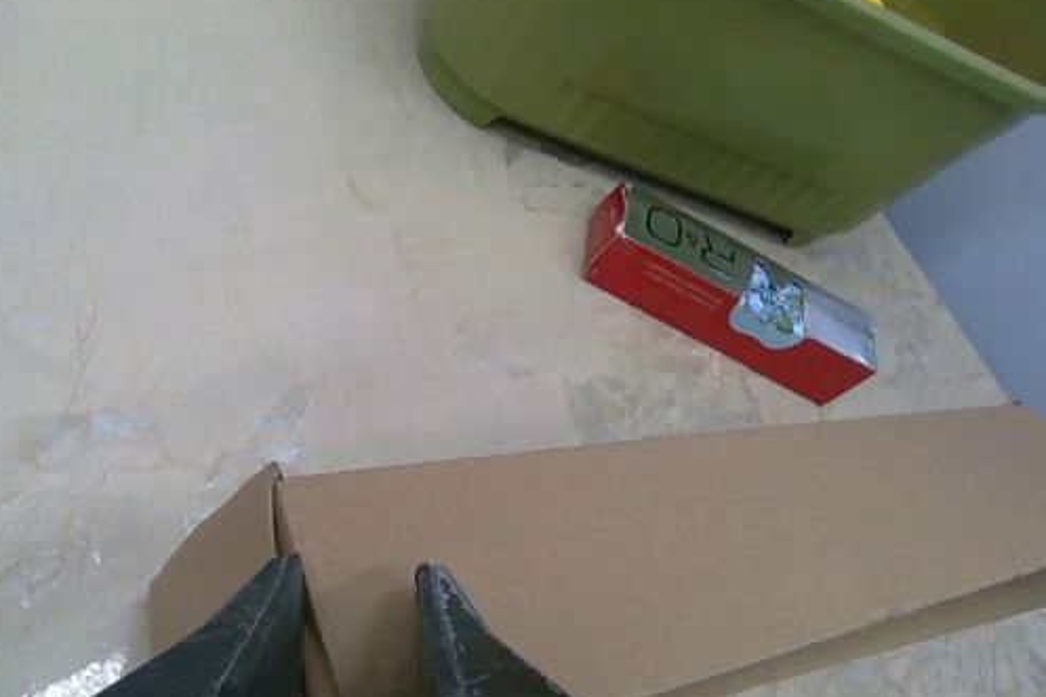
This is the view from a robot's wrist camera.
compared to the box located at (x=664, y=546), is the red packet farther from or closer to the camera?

Farther

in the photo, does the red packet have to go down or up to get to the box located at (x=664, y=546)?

Down

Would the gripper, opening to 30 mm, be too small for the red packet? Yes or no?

Yes

